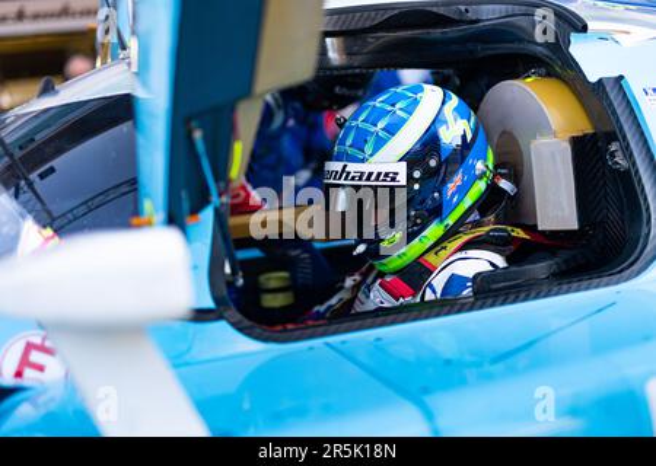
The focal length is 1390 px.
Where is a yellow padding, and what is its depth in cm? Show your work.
Pixel: (560, 107)
Edges: (535, 79), (585, 133)
Apparent size = √((585 − 535)² + (133 − 79)²) = 74 px
Actual size ≈ 11.0 cm
Depth = focal length × actual size ÷ apparent size = 1390 × 11.0 ÷ 74 = 206.6 cm
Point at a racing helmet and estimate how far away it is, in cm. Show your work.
Pixel: (411, 169)
Edges: (382, 271), (435, 86)
Apparent size = √((435 − 382)² + (271 − 86)²) = 192 px
Actual size ≈ 29.3 cm
Depth = focal length × actual size ÷ apparent size = 1390 × 29.3 ÷ 192 = 212.1 cm
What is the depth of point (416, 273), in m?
2.118
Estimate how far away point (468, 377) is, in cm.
175.0
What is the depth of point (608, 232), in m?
2.026
